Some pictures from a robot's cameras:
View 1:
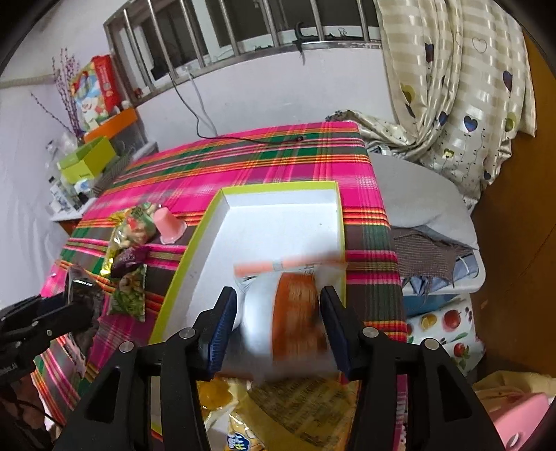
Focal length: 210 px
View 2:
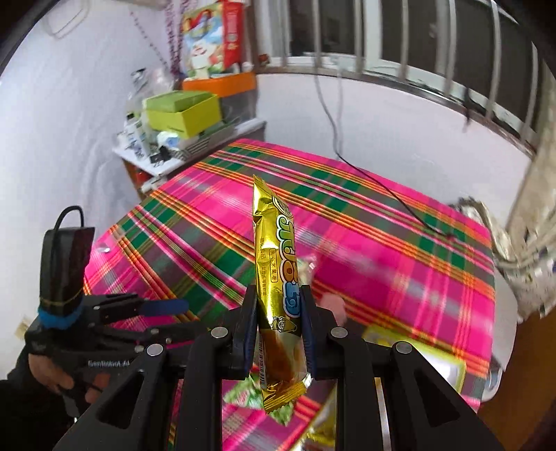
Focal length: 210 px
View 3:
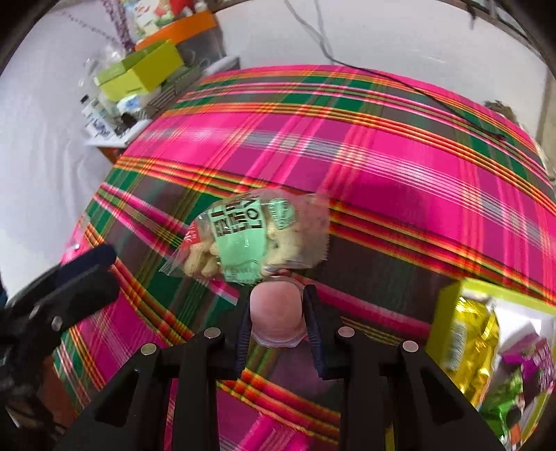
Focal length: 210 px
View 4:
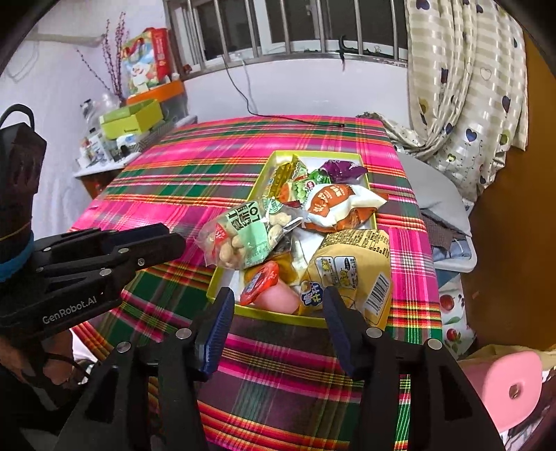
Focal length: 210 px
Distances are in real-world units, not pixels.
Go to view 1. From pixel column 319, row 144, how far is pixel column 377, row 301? 32.4 centimetres
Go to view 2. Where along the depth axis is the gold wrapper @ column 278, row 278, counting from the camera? 10.9 centimetres
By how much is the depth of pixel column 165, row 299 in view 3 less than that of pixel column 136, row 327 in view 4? 3.3 centimetres
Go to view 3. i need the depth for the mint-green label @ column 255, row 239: 11.7 centimetres
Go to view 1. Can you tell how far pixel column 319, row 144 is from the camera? 38.8 centimetres
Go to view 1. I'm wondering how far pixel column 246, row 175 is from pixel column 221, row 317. 30.5 centimetres
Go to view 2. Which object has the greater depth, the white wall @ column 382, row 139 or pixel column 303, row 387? The white wall @ column 382, row 139
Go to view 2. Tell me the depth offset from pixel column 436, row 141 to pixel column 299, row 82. 15.5 centimetres
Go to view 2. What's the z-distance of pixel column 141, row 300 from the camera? 18.8 centimetres
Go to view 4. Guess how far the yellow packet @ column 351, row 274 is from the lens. 15.6 centimetres
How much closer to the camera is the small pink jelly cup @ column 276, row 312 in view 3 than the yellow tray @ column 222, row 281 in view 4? 11.2 centimetres
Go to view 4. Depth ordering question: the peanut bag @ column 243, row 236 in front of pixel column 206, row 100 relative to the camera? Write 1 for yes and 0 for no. 1
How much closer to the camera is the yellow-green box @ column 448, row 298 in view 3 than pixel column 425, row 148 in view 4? 52.6 centimetres
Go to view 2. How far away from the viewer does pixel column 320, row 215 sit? 37.2 centimetres
